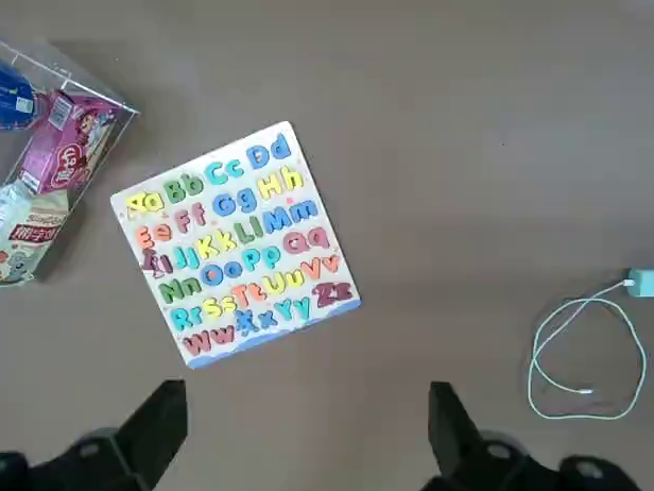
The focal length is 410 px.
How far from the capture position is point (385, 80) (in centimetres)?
60.3

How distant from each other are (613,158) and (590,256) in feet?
0.493

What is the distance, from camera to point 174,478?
69.6 cm

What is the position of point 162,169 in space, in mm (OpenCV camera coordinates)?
(-248, -115, 626)

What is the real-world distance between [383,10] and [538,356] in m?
0.582

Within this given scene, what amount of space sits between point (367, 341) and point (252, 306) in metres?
0.192

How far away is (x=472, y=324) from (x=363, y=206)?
25.7 cm

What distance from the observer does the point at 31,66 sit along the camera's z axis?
0.493 meters

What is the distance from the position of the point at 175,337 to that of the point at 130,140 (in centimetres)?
31.1

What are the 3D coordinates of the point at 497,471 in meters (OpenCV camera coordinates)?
(0.037, 0.049, 0.087)

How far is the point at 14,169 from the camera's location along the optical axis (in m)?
0.538

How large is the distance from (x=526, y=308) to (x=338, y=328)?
30.0 cm

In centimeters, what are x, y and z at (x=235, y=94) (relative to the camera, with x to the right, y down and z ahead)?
(-13.5, -22.2, 60.9)

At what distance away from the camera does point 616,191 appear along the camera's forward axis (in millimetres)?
618

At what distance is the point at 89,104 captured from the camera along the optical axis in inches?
20.53

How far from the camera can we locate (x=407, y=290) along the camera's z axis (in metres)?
0.644

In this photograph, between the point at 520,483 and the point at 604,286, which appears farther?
the point at 604,286

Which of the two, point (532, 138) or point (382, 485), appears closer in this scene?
point (532, 138)

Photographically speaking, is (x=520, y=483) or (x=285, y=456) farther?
(x=285, y=456)

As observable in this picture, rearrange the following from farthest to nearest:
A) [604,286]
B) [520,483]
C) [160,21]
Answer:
1. [604,286]
2. [160,21]
3. [520,483]

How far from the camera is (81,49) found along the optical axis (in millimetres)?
606

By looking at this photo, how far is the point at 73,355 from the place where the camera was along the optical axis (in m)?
0.669

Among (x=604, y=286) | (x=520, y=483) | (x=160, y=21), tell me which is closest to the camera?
(x=520, y=483)
